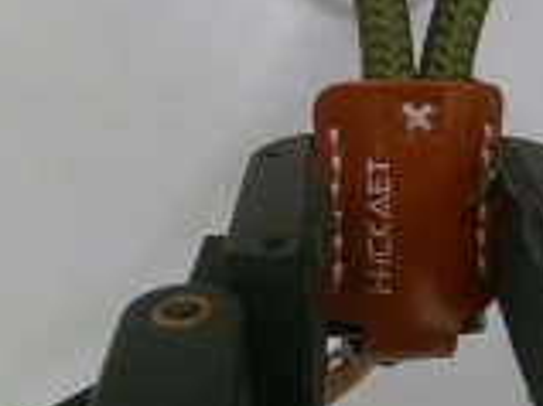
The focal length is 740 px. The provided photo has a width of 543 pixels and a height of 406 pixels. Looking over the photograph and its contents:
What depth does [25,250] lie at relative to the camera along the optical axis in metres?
0.278

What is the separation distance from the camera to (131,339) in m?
0.073

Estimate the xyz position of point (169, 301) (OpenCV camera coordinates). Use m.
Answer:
(-0.010, 0.010, 0.079)

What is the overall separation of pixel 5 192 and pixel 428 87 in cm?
21.8

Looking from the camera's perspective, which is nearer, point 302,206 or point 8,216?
point 302,206

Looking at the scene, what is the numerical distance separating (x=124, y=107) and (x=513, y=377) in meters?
0.178

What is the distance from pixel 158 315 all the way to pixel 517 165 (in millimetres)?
53

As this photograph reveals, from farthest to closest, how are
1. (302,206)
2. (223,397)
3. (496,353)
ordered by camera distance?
(496,353) → (302,206) → (223,397)

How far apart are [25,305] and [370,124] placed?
0.682 feet

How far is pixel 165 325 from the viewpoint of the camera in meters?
0.075

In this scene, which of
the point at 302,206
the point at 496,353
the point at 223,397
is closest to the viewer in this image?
the point at 223,397

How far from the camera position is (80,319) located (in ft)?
0.902

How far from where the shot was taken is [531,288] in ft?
0.288

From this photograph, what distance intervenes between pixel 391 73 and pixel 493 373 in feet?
0.654

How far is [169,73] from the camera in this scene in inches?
11.33

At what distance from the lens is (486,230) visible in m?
0.103

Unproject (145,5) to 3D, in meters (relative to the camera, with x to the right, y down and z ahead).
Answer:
(-0.047, -0.075, 0.291)

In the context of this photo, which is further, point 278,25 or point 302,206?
point 278,25

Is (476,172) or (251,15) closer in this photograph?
(476,172)

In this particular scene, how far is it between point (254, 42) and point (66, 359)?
0.136 m

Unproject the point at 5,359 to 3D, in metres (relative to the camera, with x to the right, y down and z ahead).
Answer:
(-0.092, 0.055, 0.273)

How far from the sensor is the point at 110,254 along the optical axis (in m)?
0.278

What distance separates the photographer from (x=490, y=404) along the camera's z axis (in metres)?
0.269
